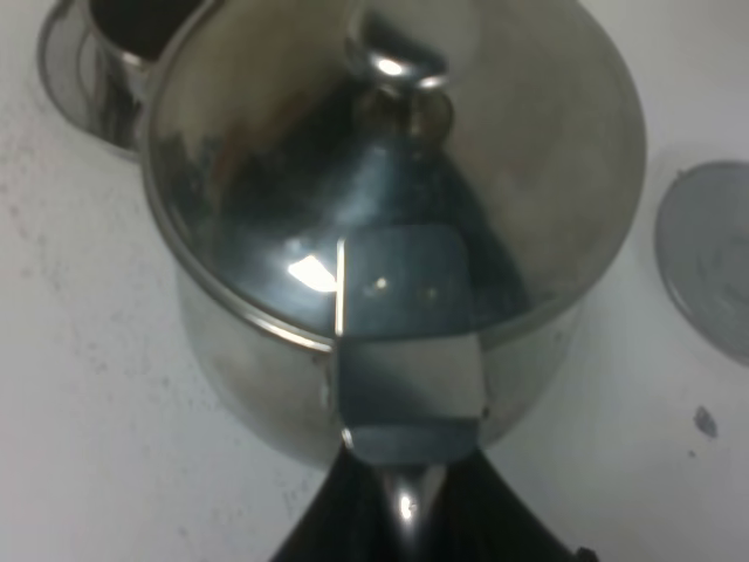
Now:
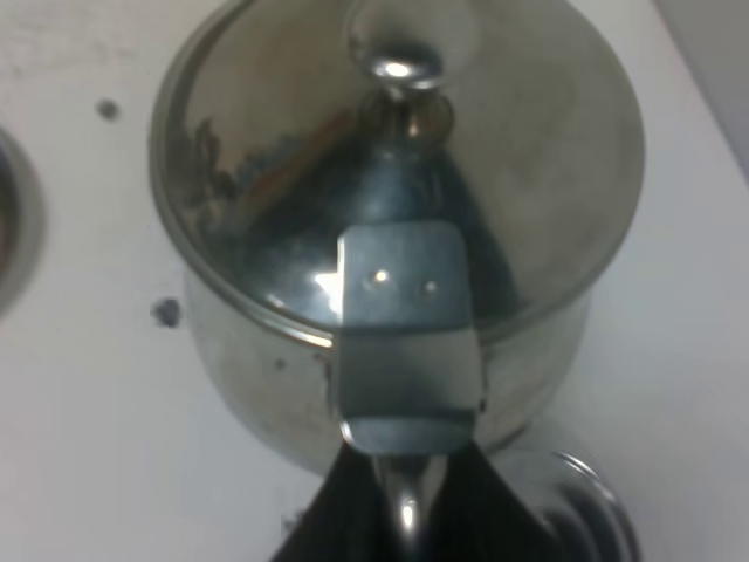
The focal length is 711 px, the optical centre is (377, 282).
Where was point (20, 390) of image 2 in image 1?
hidden
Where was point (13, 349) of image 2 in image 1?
hidden
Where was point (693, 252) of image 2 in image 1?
out of view
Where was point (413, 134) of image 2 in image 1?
moved
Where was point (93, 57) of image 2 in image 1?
out of view
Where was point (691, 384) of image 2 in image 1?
out of view
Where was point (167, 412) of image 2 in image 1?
hidden
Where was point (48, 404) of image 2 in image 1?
hidden
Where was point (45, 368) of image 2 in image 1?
hidden
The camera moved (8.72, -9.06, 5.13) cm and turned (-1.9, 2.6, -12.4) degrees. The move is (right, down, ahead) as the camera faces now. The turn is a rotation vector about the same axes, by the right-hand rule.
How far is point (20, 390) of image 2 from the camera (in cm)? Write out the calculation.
In image 1: hidden, so can't triangulate
Depth by eye ≈ 22.1 cm
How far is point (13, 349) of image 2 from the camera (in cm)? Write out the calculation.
In image 1: hidden, so can't triangulate
Depth by eye ≈ 22.4 cm
